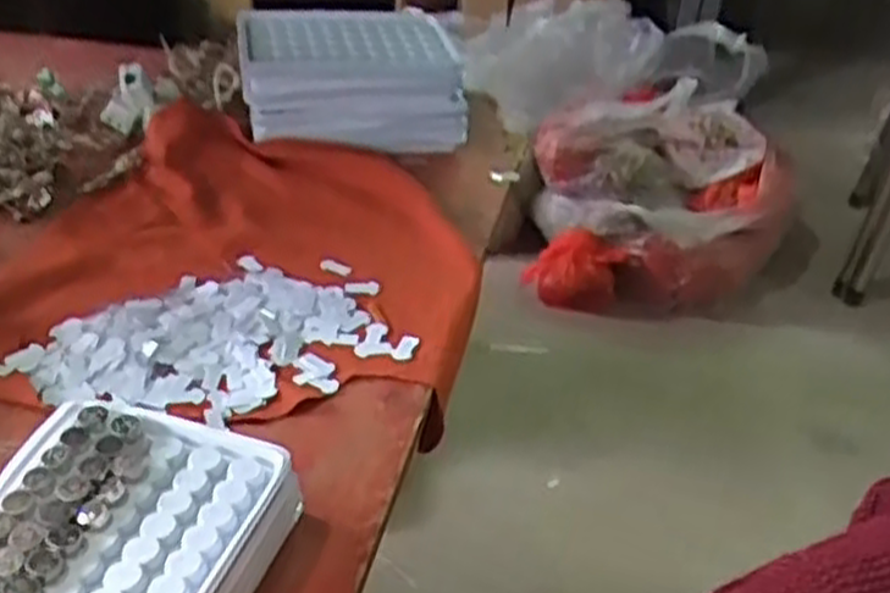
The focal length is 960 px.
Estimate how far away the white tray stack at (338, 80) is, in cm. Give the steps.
Edges: (242, 85), (464, 82)
Real span: about 13.9 cm
Apparent span = sqrt((464 - 242)^2 + (85 - 82)^2) = 222 px
Distance = focal length * real span / apparent span = 960 * 13.9 / 222 = 60.1 cm
